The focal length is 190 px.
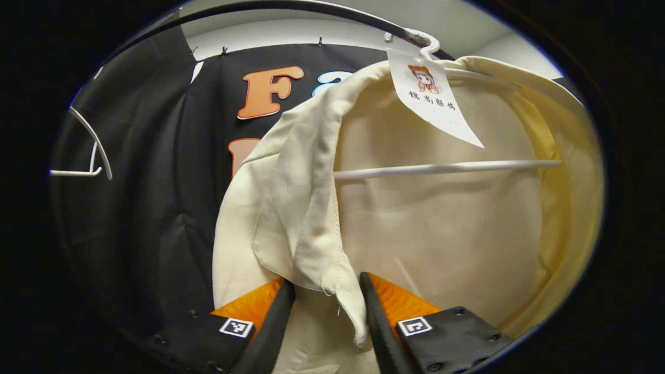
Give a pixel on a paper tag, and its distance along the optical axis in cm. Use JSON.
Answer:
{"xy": [434, 97], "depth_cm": 9.0}

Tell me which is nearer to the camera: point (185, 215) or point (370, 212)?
point (370, 212)

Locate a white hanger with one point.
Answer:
(448, 168)

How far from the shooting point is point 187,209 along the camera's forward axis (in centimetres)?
59.2

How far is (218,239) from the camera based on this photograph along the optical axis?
137 mm

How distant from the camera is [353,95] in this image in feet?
0.38

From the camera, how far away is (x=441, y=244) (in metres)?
0.12

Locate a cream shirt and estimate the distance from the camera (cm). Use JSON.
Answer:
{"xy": [437, 224], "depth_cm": 12.7}

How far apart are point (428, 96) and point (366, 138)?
0.06 metres

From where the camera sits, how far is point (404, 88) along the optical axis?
0.09 m

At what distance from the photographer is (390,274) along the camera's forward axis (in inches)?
4.95

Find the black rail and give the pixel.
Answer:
[303, 7]

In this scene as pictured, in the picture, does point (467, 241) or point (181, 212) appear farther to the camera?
point (181, 212)

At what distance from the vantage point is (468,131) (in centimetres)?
8.1

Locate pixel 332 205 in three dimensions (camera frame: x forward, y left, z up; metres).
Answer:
(0.124, 0.000, -0.014)

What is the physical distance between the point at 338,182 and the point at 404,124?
73 millimetres

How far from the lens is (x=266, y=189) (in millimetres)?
147

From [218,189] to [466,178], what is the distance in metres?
0.78

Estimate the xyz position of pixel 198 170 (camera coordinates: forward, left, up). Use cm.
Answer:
(62.0, 55.4, 8.4)

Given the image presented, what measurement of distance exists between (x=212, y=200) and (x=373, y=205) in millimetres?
733

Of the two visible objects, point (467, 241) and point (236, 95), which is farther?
point (236, 95)
